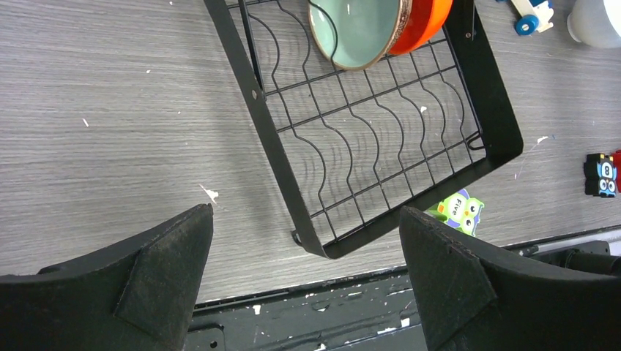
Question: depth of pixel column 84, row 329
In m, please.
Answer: Pixel column 84, row 329 sits about 0.065 m away.

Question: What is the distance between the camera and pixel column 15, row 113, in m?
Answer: Estimated at 0.250 m.

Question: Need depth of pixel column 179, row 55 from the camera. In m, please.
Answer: Depth: 0.299 m.

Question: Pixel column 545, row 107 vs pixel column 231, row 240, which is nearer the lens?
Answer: The closer one is pixel column 231, row 240.

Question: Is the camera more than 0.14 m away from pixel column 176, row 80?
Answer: Yes

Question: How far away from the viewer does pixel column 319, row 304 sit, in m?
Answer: I'd say 0.331 m.

